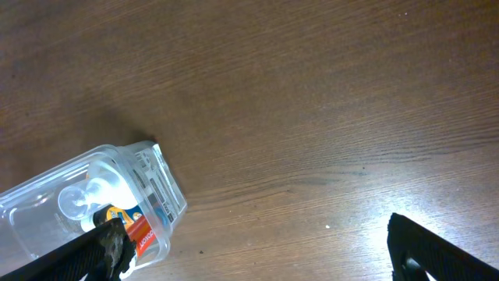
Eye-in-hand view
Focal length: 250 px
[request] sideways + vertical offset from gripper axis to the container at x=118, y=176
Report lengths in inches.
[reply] left by 5.0 and down by 2.5
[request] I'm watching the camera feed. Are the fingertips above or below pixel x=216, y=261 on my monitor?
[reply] above
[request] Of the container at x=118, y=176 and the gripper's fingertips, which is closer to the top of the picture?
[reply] the container at x=118, y=176
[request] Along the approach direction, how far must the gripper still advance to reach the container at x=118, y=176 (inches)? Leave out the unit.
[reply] 5.4
